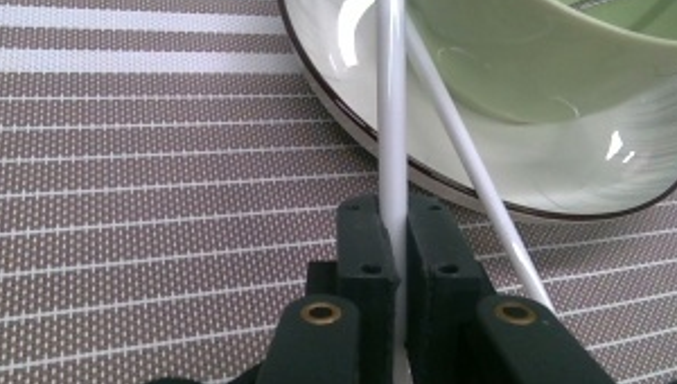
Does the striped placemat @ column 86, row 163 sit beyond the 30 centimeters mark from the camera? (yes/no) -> no
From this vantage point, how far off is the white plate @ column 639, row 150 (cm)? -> about 20.3 centimeters
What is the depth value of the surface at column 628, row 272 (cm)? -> about 18.7 centimeters
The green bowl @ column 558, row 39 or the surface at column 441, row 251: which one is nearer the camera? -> the surface at column 441, row 251
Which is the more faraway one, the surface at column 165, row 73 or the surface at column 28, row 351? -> the surface at column 165, row 73
